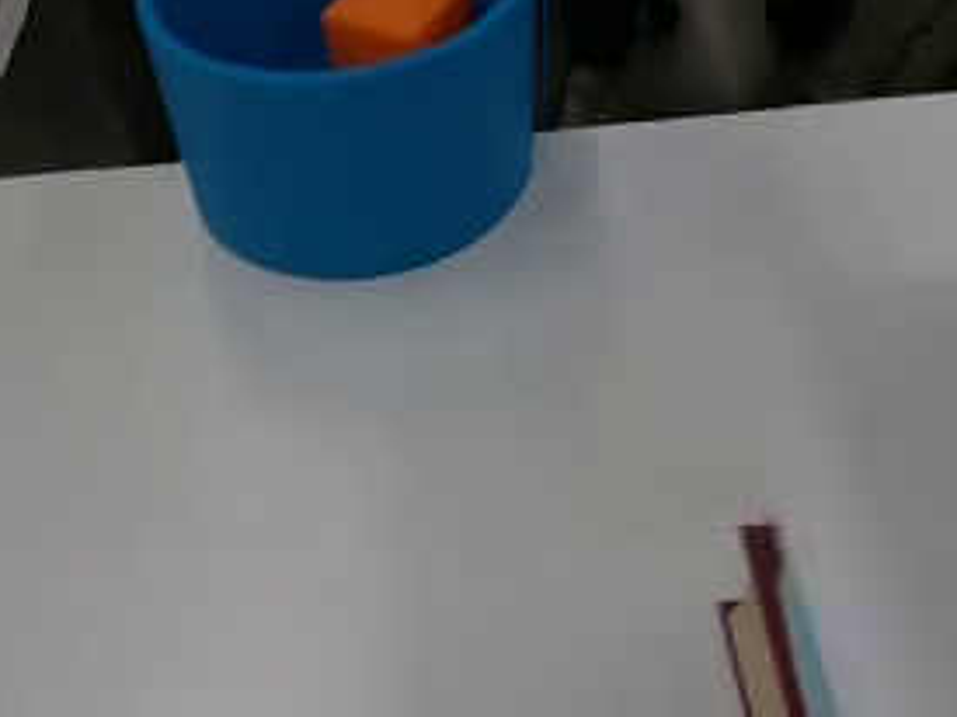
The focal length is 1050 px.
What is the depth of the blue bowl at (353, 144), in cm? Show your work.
True size ≈ 15.3 cm
Opposite edges: (158, 80), (534, 80)
Size in pixels = 534 - 158 = 376 px
Distance from the camera = focal length * true size / size in pixels = 1050 * 15.3 / 376 = 42.7 cm
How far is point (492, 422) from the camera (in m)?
0.394
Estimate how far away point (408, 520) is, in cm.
36.9
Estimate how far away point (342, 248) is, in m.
0.441
